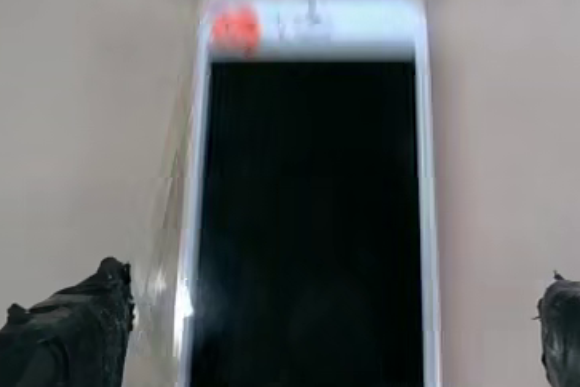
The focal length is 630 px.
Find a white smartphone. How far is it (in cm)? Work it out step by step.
Pixel: (309, 381)
Endpoints: (180, 245), (434, 248)
Span in pixels = √((434 − 180)² + (248 − 245)²) = 254 px
Actual span ≈ 5.7 cm
Depth = focal length × actual span ÷ span in pixels = 630 × 5.7 ÷ 254 = 14.1 cm
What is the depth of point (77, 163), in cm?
15.4
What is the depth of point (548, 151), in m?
0.14
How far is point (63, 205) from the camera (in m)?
0.15
